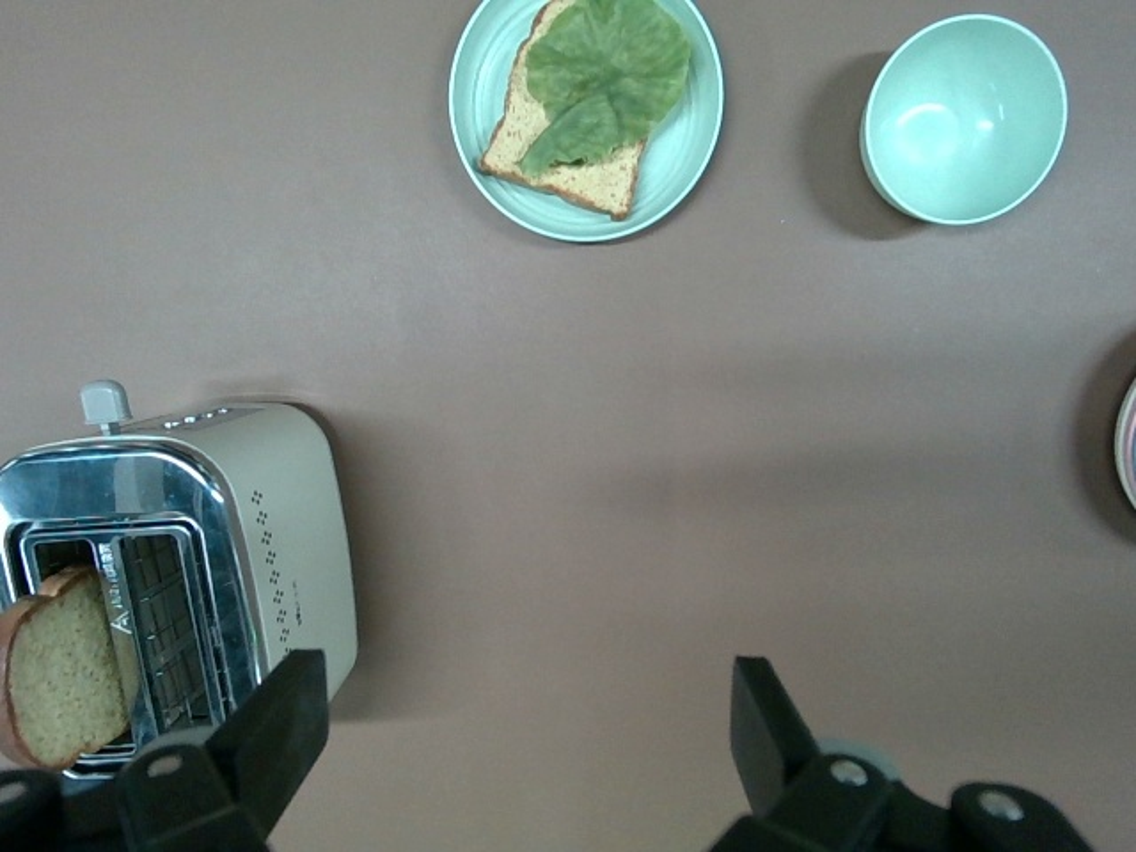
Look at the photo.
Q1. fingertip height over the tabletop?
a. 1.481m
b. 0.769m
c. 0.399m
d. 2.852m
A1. c. 0.399m

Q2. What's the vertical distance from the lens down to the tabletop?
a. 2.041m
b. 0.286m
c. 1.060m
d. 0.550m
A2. d. 0.550m

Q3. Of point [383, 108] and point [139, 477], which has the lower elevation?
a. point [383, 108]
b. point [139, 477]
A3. a. point [383, 108]

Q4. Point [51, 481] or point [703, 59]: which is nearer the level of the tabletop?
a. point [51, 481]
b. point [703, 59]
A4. b. point [703, 59]

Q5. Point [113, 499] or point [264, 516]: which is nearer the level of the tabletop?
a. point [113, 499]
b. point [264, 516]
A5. b. point [264, 516]

